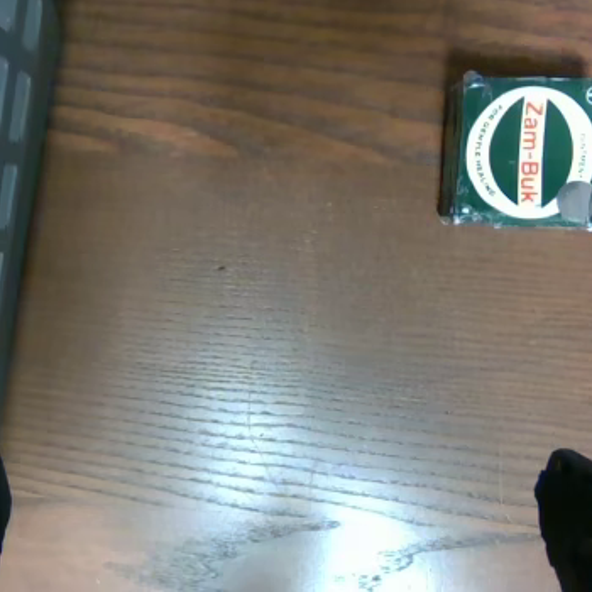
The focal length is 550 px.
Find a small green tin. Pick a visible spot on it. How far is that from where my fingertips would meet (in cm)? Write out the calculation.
Where the fingertips would meet: at (262, 483), depth ≈ 9.5 cm
Small green tin: at (525, 134), depth ≈ 23.3 cm
Ahead = object depth - fingertip depth = 23.3 - 9.5 = 13.8 cm
Right of the fingertips ≈ 11.1 cm
Down from the fingertips ≈ -10.0 cm
Straight-line distance = sqrt(ahead^2 + right^2 + down^2) = sqrt(13.8^2 + 11.1^2 + (-10.0)^2) = 20.3 cm
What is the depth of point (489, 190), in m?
0.235
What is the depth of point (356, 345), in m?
0.271
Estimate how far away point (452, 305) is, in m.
0.266
